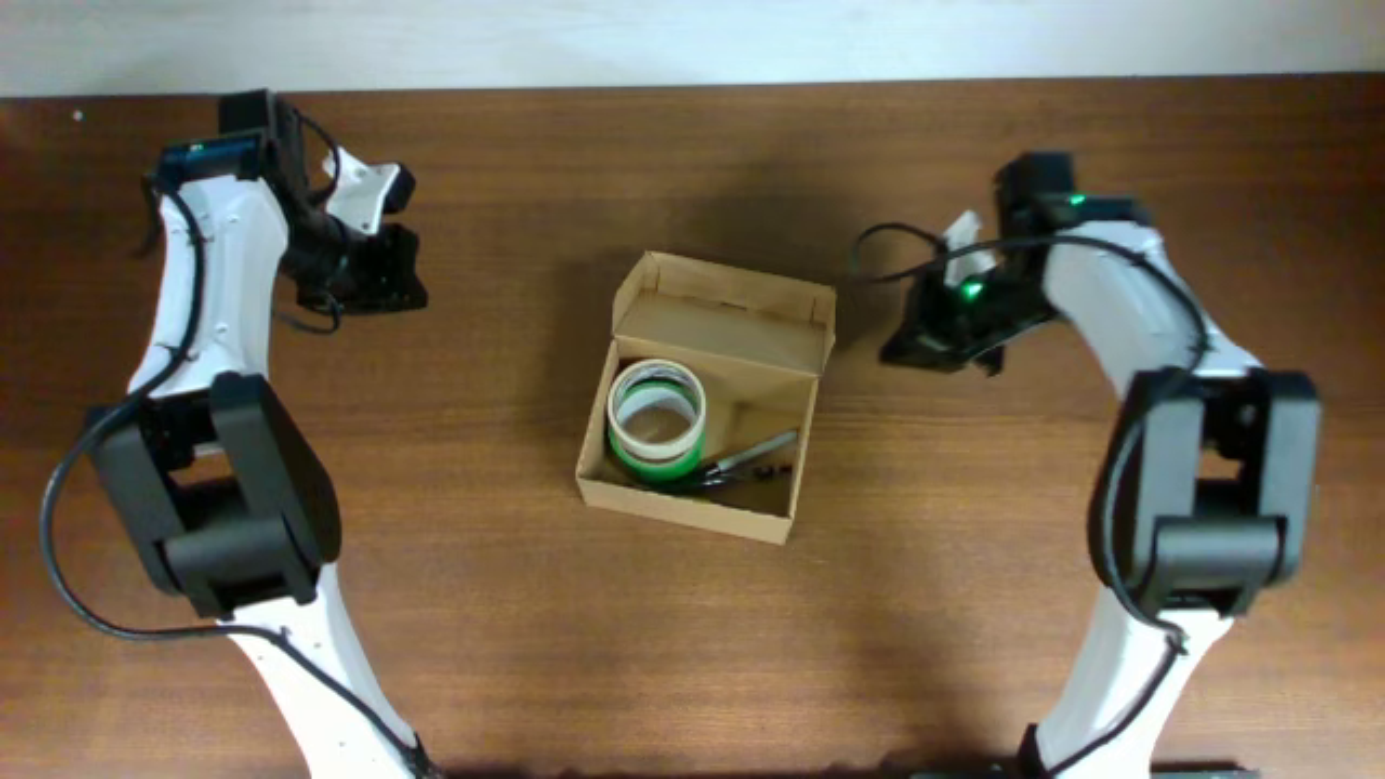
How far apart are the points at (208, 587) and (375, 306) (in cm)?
32.3
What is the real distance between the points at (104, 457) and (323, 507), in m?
0.114
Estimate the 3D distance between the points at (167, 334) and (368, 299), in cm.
25.4
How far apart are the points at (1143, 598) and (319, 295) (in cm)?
65.1
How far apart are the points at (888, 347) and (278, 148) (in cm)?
54.0
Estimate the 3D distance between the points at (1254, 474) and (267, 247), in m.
0.602
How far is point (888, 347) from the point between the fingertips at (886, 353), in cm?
1.0
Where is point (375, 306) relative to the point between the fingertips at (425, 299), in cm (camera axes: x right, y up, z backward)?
-1.9, -1.3, 8.2
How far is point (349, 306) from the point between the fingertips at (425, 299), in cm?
9.8
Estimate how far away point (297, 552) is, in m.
0.546
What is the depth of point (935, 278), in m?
0.842
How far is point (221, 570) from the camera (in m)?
0.542
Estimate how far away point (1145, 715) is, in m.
0.609
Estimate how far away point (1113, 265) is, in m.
0.626
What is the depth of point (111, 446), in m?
0.502
